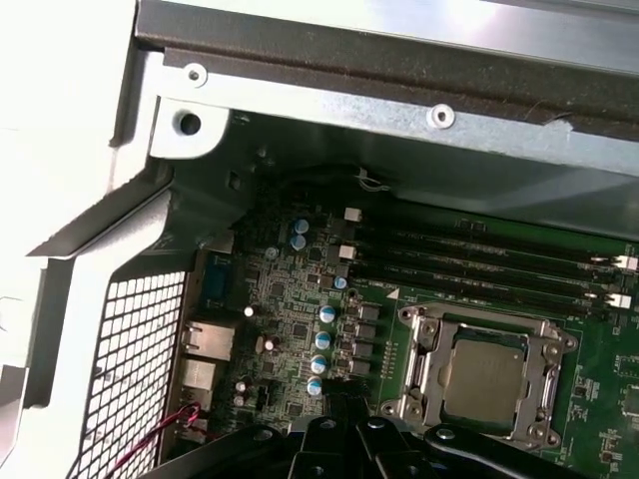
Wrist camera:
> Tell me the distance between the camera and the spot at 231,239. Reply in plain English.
Looking through the camera, the spot at 231,239 is about 203 mm away.
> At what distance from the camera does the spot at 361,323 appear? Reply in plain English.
The spot at 361,323 lies at roughly 222 mm from the camera.
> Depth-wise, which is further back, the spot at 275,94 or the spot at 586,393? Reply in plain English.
Checking the spot at 275,94 against the spot at 586,393, the farther from the camera turns out to be the spot at 586,393.
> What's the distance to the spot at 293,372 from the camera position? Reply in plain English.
The distance between the lens and the spot at 293,372 is 227 mm.
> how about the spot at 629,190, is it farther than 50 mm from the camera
Yes.
